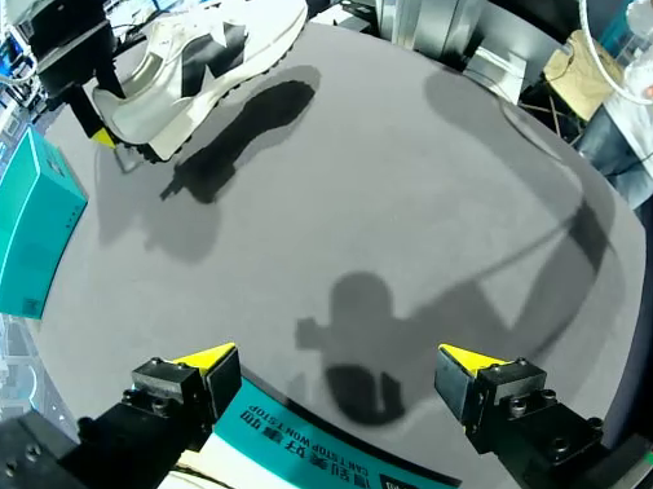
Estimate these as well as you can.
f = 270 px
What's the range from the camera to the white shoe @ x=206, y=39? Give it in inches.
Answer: Looks like 8.3in.
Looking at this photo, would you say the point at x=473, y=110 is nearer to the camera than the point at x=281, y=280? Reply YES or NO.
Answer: NO
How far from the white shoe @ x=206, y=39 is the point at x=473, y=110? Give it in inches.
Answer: The distance is about 16.4in.
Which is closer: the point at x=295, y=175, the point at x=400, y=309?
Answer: It's the point at x=400, y=309.
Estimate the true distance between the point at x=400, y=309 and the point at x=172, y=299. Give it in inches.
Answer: ~11.6in
